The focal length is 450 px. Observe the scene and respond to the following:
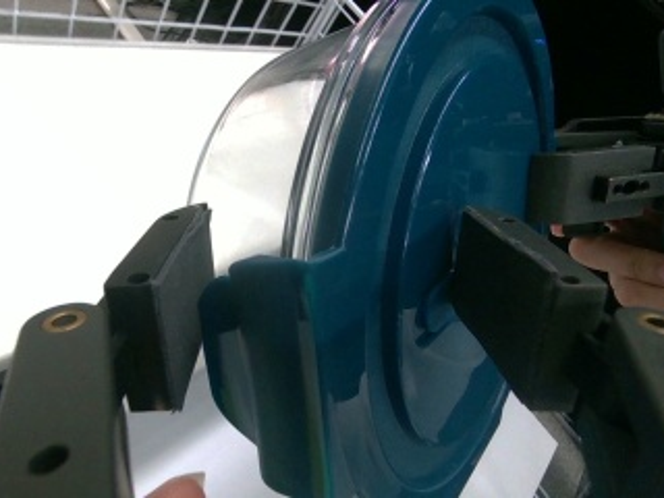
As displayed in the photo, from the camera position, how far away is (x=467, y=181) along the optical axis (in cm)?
11.4

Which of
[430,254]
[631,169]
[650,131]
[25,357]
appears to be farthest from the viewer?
[650,131]

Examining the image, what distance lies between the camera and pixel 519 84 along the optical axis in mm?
139

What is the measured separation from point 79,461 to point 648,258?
235mm

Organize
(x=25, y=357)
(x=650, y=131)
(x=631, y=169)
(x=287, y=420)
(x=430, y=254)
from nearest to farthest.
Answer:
1. (x=25, y=357)
2. (x=287, y=420)
3. (x=430, y=254)
4. (x=631, y=169)
5. (x=650, y=131)

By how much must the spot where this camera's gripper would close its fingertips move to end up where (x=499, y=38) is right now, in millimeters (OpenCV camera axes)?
(46, -51, 14)

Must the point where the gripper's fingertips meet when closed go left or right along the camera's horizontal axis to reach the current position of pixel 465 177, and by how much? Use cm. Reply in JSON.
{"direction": "right", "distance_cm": 3.4}

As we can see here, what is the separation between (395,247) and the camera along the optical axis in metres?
0.09

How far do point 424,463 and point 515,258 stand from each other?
0.231 feet

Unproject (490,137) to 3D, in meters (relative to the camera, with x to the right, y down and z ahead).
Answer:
(0.043, -0.030, 0.124)

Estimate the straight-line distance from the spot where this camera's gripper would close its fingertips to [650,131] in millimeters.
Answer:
187

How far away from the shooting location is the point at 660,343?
0.212 feet

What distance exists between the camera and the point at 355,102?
0.08 m

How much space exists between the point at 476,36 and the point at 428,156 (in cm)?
3.7

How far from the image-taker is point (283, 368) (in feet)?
0.26

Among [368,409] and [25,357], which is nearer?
[25,357]

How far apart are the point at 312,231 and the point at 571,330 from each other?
0.05m

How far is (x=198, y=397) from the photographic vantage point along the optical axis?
14.31 inches

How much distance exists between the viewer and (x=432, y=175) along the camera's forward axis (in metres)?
0.10

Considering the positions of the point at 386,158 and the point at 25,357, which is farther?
the point at 386,158

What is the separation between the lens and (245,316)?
0.08 m

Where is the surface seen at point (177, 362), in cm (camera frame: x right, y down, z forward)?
(-2.7, 2.0, 7.8)

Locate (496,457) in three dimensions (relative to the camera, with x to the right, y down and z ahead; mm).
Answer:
(180, 229, 503)

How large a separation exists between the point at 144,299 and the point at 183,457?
12.26 inches

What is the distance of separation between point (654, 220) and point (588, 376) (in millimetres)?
179

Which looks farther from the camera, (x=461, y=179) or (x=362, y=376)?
(x=461, y=179)

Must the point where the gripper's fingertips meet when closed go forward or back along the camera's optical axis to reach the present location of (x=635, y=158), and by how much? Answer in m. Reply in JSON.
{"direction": "forward", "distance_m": 0.049}
